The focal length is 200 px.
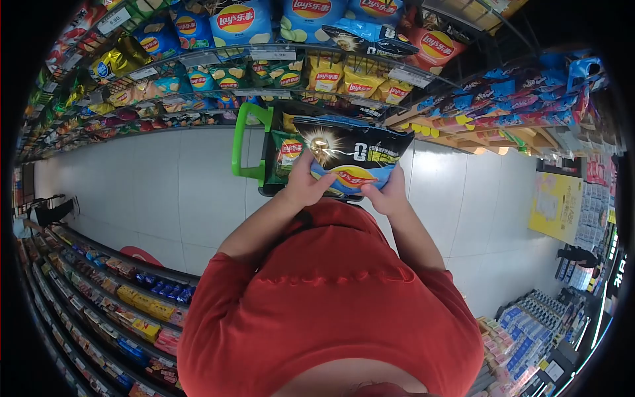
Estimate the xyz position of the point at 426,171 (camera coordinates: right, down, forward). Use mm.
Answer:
(799, -236, 1409)

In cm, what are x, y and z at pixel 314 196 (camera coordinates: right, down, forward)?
(-1.3, -0.9, 35.8)

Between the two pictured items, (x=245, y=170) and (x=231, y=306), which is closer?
(x=231, y=306)

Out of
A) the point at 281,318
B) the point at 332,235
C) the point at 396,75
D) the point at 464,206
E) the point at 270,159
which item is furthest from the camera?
the point at 464,206

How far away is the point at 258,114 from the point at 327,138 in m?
0.46

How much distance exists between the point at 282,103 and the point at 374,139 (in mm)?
641

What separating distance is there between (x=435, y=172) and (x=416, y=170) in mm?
185

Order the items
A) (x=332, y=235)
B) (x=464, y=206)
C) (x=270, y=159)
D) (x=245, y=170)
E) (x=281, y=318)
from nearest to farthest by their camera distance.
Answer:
(x=281, y=318)
(x=332, y=235)
(x=245, y=170)
(x=270, y=159)
(x=464, y=206)

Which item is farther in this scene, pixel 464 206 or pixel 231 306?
pixel 464 206

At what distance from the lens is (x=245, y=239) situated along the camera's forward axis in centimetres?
35.2

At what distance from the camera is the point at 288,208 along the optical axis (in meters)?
0.38

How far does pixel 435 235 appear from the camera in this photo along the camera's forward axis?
59.89 inches

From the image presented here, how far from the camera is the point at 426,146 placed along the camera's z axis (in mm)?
1379

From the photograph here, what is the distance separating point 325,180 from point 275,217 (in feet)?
0.40

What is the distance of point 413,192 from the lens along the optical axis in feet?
4.74

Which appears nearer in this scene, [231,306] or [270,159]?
[231,306]

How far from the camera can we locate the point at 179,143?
48.52 inches

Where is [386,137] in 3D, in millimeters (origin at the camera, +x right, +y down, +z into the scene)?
(84, -84, 247)

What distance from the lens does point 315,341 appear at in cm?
17.4

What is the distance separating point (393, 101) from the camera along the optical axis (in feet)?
2.01

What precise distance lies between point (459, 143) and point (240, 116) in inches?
59.07

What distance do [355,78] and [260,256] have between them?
0.54 meters

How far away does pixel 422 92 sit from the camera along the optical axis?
0.56m
